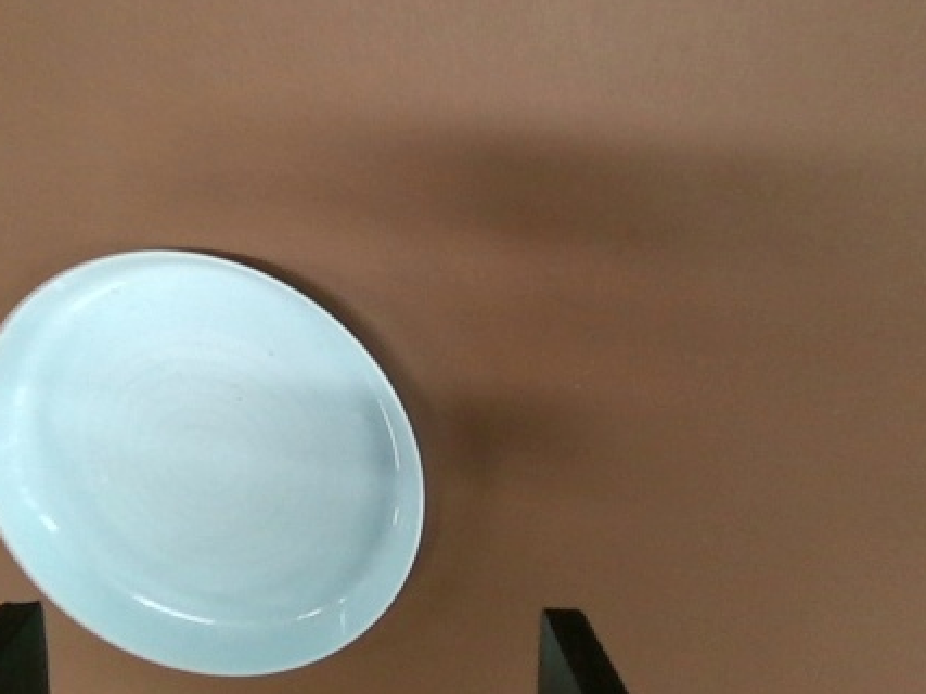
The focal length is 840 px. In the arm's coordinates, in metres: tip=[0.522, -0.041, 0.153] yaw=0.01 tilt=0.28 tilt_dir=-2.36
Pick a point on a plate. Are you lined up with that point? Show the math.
Plate: pixel (194, 450)
Where the gripper would land: (409, 353)
Gap right in the image: about -0.088 m
Gap up in the image: about -0.046 m
Image right, in the arm's axes = (cos(yaw), sin(yaw)) = (cos(0.01), sin(0.01)) = (1.000, 0.010)
Image up, in the arm's axes = (-sin(yaw), cos(yaw)) = (-0.010, 1.000)
Move = gap right * image right + gap up * image up = -0.088 * (1.000, 0.010) + (-0.046) * (-0.010, 1.000) = (-0.088, -0.047) m
Goal = tip + move = (0.522, -0.041) + (-0.088, -0.047) = (0.434, -0.088) m
Length of the move = sqrt((-0.088)^2 + (-0.047)^2) = 0.100 m
Lined up (within 0.02 m)? 0.100 >= 0.02, so no
